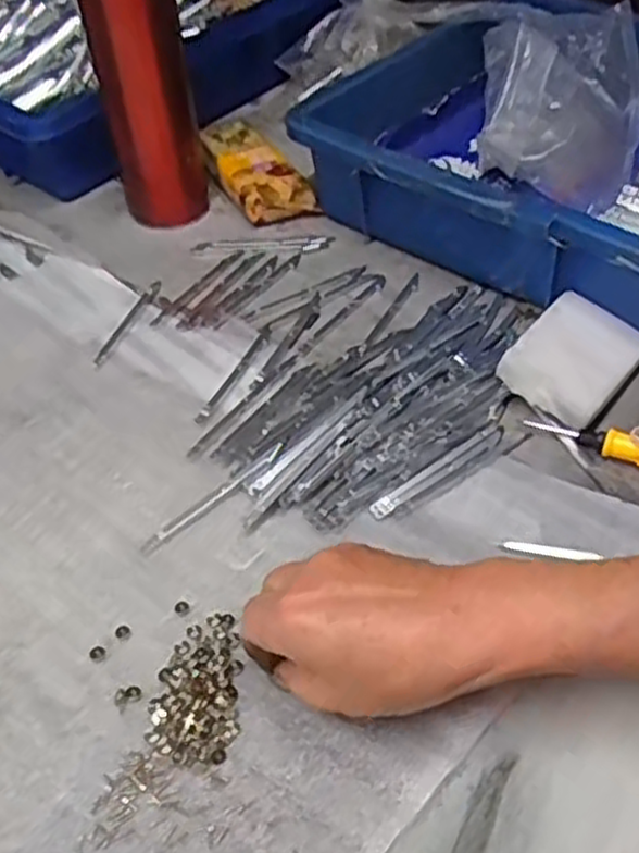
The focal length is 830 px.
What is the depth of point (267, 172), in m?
0.60
